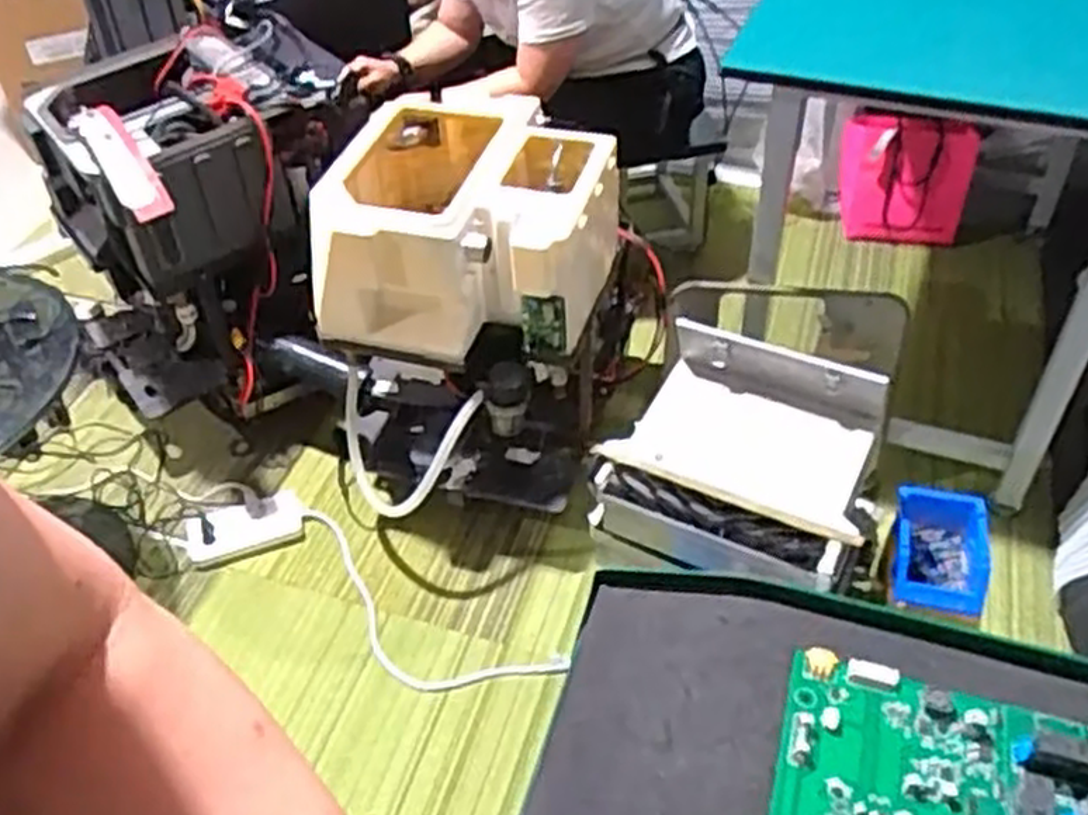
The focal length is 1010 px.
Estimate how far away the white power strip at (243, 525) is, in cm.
172.5
